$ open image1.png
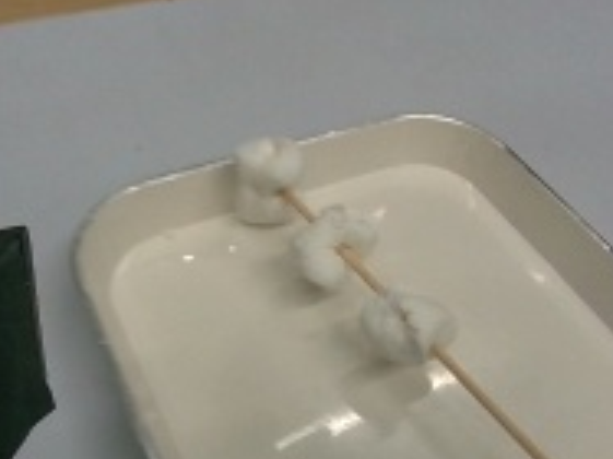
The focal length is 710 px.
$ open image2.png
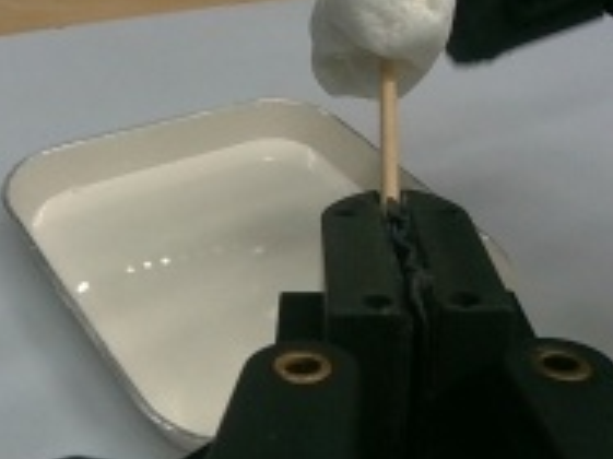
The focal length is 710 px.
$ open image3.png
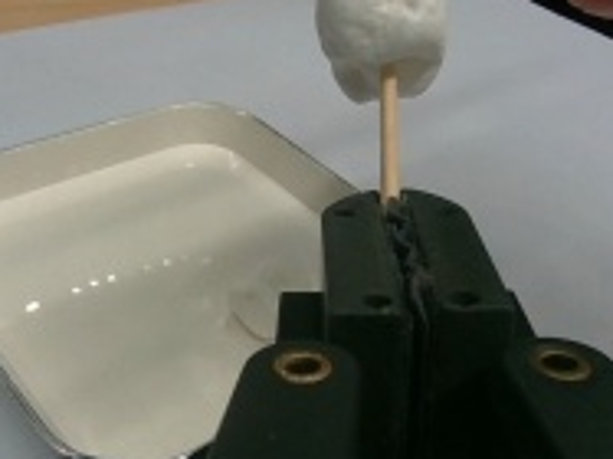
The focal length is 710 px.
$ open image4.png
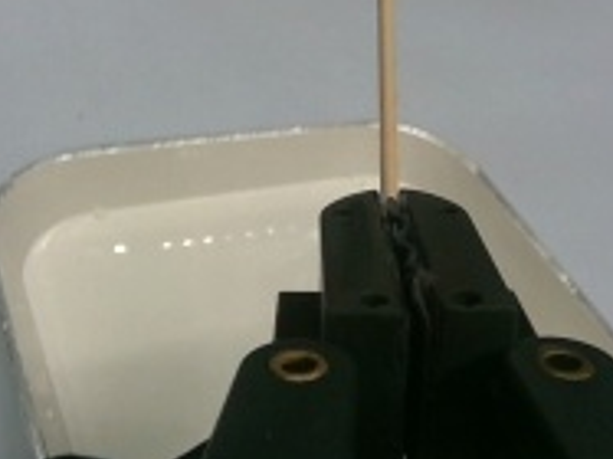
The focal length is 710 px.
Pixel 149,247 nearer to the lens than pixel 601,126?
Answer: yes
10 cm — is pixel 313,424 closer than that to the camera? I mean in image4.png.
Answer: yes
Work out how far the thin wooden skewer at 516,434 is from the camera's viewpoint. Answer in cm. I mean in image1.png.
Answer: approx. 18 cm
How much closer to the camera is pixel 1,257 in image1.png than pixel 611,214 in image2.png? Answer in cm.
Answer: 26 cm
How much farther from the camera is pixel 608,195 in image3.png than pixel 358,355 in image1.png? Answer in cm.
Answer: 15 cm
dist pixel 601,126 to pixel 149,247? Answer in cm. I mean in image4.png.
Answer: approx. 22 cm
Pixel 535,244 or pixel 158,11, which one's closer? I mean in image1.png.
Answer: pixel 535,244
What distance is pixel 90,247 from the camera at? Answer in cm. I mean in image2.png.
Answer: approx. 26 cm
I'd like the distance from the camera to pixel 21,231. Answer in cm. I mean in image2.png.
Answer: approx. 24 cm
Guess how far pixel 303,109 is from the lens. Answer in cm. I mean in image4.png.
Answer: approx. 26 cm
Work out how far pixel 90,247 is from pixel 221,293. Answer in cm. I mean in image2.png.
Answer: approx. 5 cm
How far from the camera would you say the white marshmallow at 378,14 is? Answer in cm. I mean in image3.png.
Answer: approx. 9 cm
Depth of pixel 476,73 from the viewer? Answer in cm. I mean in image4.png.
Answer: approx. 32 cm
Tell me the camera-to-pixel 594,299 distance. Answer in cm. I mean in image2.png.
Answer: approx. 29 cm
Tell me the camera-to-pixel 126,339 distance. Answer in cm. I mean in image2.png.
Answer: approx. 23 cm
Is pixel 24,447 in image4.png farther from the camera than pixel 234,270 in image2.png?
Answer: no
